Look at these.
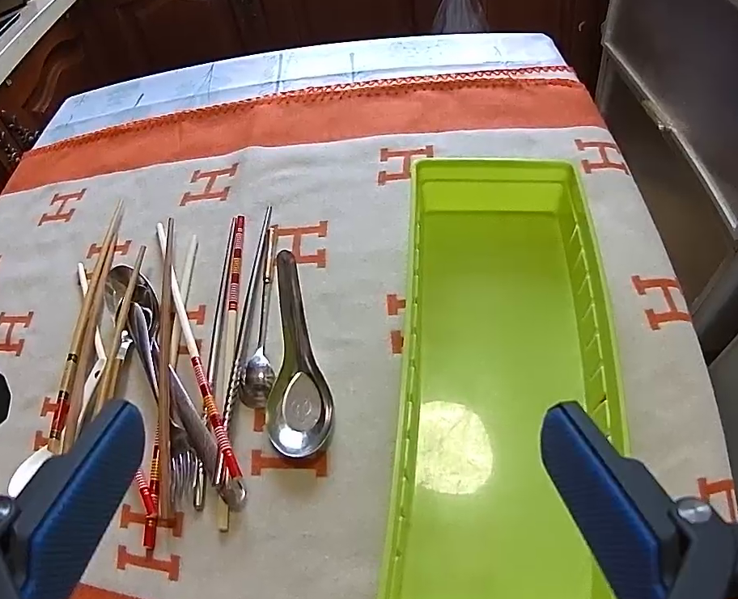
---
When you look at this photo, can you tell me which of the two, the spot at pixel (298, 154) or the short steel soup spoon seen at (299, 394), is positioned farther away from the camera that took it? The spot at pixel (298, 154).
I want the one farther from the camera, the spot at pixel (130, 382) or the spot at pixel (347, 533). The spot at pixel (130, 382).
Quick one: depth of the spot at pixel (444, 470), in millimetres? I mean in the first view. Approx. 263 mm.
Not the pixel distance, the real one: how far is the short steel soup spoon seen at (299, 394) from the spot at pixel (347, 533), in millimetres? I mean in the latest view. Approx. 91 mm.
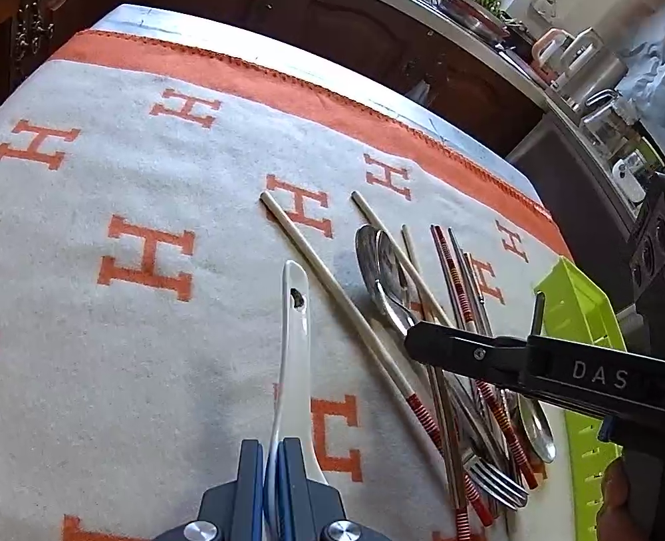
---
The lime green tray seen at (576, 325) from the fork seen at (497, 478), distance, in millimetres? Approx. 188 mm.
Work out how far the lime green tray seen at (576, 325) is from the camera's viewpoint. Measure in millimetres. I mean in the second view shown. Approx. 326 mm.
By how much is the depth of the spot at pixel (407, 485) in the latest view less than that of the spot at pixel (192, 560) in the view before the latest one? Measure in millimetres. 58 mm.
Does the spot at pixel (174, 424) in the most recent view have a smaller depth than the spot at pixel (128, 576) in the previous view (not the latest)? Yes.
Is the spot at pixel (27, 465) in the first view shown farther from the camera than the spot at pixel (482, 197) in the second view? No.
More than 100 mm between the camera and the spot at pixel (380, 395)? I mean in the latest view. Yes.
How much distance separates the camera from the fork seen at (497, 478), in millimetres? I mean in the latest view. Approx. 207 mm.
